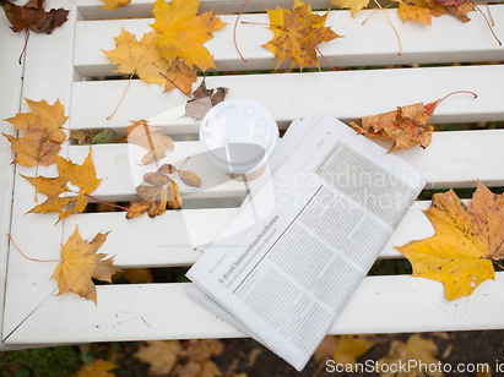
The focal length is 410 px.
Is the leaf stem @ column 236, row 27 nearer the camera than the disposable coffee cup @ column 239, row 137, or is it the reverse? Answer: the disposable coffee cup
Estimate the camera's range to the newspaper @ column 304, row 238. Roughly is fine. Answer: 486 millimeters
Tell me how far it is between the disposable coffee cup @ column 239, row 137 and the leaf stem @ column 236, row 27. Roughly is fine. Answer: 178 millimeters
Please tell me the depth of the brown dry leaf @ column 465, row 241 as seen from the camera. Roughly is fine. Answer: 491 millimeters
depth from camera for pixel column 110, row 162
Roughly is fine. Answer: 507 millimeters
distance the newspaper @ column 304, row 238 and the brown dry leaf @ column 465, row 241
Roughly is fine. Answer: 191 millimeters
